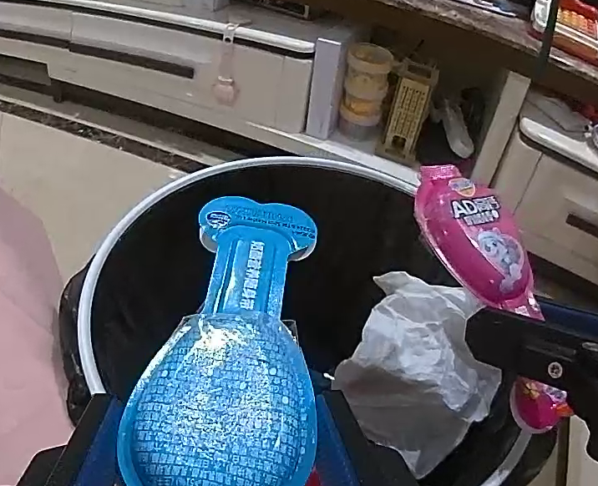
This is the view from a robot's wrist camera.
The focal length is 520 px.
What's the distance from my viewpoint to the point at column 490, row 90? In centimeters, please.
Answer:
103.3 cm
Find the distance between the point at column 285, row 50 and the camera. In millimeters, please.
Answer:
983 mm
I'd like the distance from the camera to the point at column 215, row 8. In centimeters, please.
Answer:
103.6 cm
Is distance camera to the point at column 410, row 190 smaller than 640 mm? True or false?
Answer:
true
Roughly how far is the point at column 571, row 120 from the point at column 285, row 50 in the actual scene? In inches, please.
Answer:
23.5 in
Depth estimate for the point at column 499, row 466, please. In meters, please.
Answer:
0.171 m
